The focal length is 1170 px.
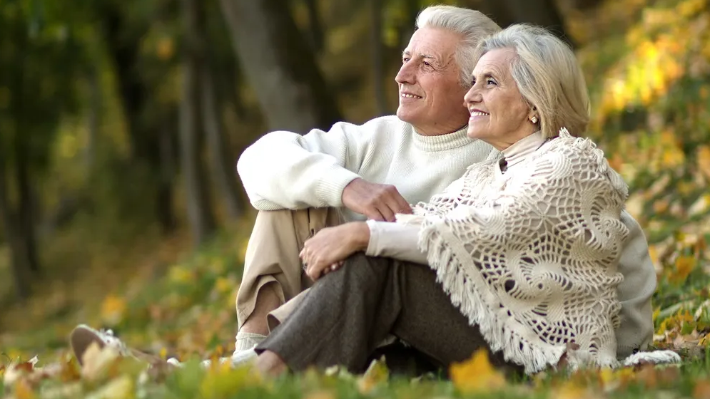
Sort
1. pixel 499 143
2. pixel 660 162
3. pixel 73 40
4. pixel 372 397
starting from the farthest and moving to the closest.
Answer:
pixel 73 40 > pixel 660 162 > pixel 499 143 > pixel 372 397

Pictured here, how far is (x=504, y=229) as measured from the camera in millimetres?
3985

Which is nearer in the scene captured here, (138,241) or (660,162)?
(660,162)

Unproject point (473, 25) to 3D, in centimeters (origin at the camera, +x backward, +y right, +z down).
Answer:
(-495, 50, -74)

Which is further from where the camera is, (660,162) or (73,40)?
(73,40)

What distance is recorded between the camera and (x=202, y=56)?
1474 centimetres

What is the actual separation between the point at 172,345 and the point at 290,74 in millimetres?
2337

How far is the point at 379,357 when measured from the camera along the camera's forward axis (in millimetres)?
4178

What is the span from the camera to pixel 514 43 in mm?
4438

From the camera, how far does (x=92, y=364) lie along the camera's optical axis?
3439 millimetres

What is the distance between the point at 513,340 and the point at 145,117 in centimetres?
1632

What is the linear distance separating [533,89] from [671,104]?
589 centimetres

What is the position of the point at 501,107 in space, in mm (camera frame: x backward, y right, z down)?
(-4391, 547, -343)

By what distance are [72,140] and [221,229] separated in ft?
61.9

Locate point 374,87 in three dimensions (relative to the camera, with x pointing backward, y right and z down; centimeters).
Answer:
(-1618, 28, -155)

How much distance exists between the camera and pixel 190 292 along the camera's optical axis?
11596mm

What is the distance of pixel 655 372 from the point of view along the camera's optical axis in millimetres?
3550

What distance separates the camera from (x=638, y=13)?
1629cm

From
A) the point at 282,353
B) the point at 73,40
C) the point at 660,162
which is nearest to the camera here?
the point at 282,353

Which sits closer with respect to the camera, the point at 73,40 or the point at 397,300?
the point at 397,300

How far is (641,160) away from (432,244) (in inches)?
227

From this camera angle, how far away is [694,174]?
8535mm

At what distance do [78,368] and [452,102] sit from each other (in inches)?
80.2
